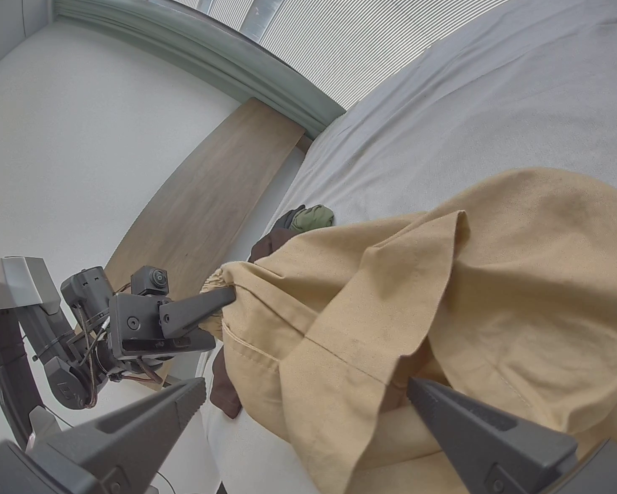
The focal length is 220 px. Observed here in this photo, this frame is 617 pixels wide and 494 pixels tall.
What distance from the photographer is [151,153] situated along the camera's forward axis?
859 mm

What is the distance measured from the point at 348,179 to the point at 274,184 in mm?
708

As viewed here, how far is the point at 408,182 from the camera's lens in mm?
303

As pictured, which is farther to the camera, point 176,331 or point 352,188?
point 352,188

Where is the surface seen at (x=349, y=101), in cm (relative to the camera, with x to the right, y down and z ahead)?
(23.0, -82.4, 111.3)

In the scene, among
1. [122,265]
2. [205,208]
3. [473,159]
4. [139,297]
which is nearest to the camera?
[139,297]

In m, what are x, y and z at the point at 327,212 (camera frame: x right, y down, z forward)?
(0.038, -0.070, 0.440)

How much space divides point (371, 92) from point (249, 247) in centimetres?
92.3

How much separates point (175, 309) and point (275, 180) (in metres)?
1.06

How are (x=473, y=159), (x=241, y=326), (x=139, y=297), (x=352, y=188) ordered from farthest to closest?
(x=352, y=188) > (x=473, y=159) > (x=139, y=297) > (x=241, y=326)

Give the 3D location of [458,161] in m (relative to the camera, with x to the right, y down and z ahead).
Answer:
(0.187, -0.112, 0.237)

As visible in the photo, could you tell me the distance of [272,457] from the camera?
196mm

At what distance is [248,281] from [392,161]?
34.9 cm

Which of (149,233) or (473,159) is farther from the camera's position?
(149,233)

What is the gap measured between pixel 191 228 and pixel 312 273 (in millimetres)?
827

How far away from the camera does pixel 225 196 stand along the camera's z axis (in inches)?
36.59

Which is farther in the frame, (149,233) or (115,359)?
(149,233)

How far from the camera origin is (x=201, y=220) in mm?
853

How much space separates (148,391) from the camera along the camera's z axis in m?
0.59

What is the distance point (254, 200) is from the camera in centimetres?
99.4

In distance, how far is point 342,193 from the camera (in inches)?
18.82

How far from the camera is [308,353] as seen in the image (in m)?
0.10

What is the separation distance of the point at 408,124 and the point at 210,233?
2.569 ft
